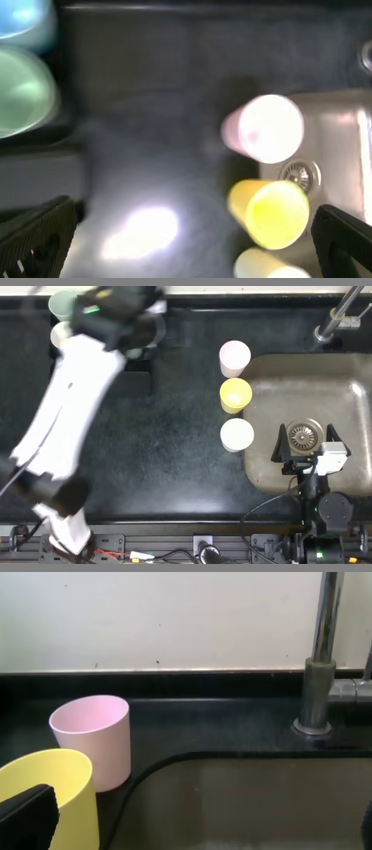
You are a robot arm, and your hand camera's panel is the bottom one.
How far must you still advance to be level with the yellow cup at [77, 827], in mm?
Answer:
About 81 mm.
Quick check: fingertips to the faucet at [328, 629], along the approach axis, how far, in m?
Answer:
Still 0.312 m.
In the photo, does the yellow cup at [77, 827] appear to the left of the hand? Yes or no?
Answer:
yes
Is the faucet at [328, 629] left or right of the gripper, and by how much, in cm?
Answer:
Best guess: 14.0 cm right.
